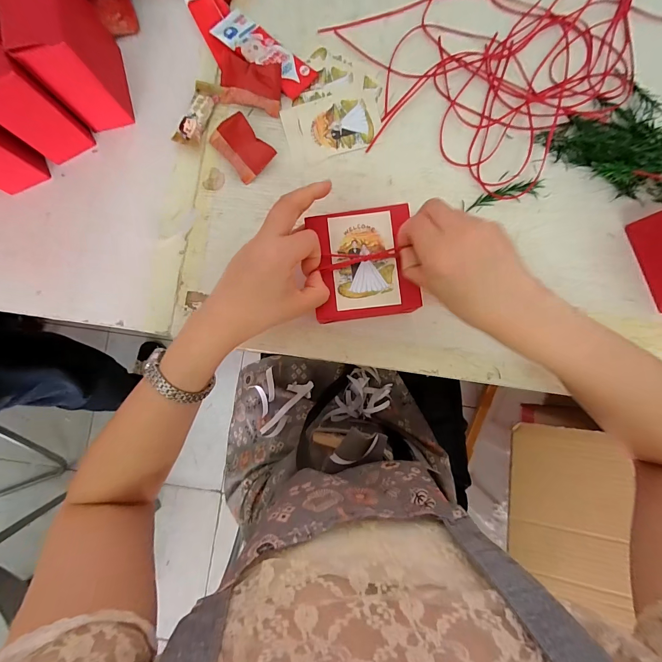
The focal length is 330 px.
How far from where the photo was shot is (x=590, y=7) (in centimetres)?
38.5

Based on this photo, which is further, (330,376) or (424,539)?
(330,376)

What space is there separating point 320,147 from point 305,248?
16.7 centimetres

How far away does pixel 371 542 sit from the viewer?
251 millimetres

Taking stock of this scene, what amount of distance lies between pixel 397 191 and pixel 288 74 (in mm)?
182

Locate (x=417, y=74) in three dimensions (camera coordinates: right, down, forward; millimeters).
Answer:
(98, -292, 379)

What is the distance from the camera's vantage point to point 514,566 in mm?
224

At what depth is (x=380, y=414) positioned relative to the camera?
0.541 metres

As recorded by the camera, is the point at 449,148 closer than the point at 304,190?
No

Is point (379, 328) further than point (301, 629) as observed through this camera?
Yes

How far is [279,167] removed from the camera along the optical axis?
37.5cm

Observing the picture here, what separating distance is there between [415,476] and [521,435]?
0.235 meters

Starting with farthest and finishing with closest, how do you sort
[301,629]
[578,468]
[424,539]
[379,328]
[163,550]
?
[163,550] → [578,468] → [379,328] → [424,539] → [301,629]

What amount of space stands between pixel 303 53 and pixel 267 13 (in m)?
0.069

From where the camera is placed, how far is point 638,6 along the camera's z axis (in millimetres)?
390

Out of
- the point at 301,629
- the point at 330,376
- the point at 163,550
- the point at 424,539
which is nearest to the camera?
the point at 301,629

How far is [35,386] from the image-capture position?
0.634m

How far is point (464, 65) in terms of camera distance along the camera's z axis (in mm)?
377

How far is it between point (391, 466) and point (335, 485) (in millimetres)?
86

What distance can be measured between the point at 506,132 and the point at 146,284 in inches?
17.13

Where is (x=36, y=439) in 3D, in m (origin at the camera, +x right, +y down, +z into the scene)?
(-0.970, 0.359, 1.094)

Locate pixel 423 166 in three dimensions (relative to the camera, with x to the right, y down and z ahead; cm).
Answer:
(10.4, -18.4, 37.3)

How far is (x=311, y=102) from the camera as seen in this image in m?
0.379
